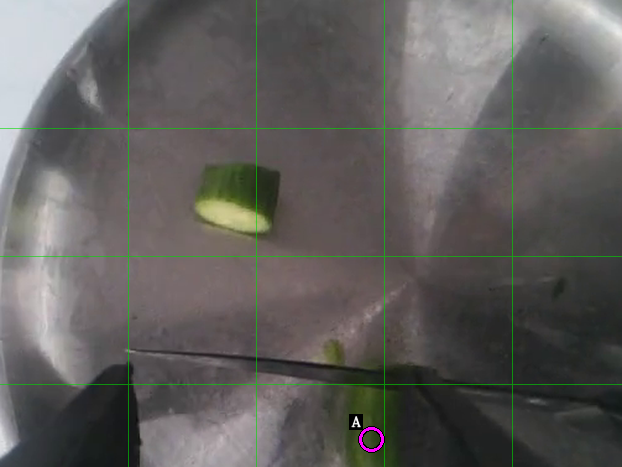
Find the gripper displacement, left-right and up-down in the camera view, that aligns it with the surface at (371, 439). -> Right by 27 millimetres / down by 31 millimetres
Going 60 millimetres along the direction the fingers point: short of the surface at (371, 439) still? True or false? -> False
